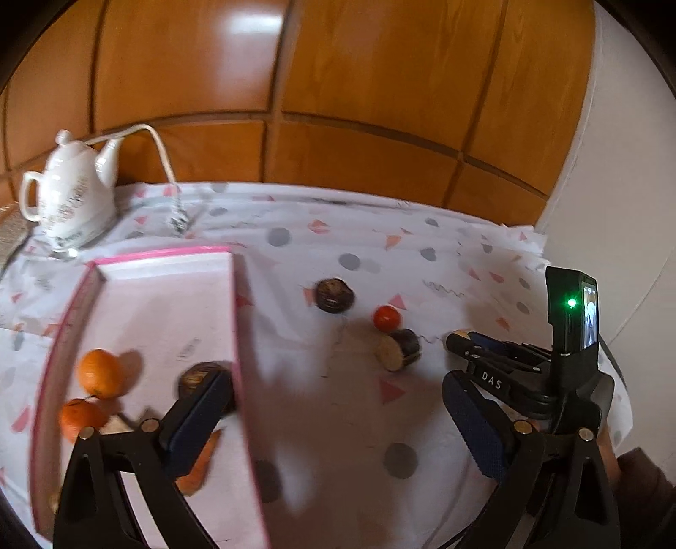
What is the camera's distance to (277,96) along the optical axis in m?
0.332

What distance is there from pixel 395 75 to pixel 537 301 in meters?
0.489

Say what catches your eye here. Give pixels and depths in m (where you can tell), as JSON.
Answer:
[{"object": "white teapot", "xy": [69, 190]}, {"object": "wooden panelled wall", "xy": [359, 84], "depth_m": 0.330}, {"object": "orange wedge", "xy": [203, 464], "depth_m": 0.129}, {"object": "pink-rimmed box", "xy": [190, 310], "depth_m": 0.224}, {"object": "dark fruit", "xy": [198, 373]}, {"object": "white cable", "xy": [162, 152]}]

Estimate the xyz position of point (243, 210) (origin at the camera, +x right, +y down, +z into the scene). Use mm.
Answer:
(-148, -135, 386)

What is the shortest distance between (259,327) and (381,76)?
436 mm

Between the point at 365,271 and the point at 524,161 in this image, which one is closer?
the point at 365,271

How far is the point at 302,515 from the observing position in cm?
12.2

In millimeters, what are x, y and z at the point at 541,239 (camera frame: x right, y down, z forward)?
(521, -139, 498)

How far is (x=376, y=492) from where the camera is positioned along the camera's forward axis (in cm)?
14.2

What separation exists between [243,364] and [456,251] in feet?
1.222

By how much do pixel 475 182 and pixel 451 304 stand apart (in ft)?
1.155

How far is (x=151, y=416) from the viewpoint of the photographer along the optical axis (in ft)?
0.467

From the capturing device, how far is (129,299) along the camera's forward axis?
213 mm

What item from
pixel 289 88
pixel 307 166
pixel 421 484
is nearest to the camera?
pixel 421 484

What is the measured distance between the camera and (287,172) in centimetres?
43.0

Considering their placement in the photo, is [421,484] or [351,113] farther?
[351,113]

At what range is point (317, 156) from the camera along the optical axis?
1.378 ft

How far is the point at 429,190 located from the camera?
0.496 meters
